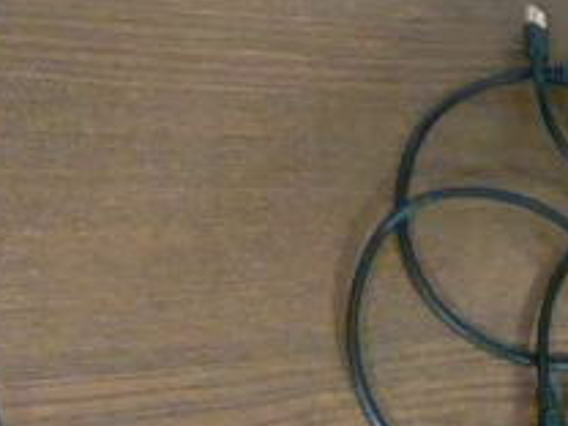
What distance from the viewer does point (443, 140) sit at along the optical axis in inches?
17.86

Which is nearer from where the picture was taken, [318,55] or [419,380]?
[419,380]

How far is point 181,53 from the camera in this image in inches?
18.09

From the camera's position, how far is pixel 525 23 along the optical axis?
47.4 cm

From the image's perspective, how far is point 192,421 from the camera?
0.407 metres

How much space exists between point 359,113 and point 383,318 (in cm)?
10.6

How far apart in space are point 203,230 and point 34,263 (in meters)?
0.074

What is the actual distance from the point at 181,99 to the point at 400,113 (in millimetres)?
110

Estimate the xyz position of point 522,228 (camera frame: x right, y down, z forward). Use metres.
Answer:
(0.121, 0.008, 0.441)

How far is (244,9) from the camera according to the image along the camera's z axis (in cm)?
47.0

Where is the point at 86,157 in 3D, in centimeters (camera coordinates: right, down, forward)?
(-9.1, -2.8, 44.1)

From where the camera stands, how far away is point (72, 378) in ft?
1.344

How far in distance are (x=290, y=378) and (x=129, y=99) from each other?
156 mm

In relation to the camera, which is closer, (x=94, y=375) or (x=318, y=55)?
(x=94, y=375)

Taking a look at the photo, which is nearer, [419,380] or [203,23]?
[419,380]

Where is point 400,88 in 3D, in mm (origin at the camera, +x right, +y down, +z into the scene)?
(61, -65, 461)

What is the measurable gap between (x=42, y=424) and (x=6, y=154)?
12.4cm

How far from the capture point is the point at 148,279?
0.424 meters

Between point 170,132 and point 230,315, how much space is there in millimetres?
94

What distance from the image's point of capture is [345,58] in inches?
18.30

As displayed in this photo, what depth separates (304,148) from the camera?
44.8cm
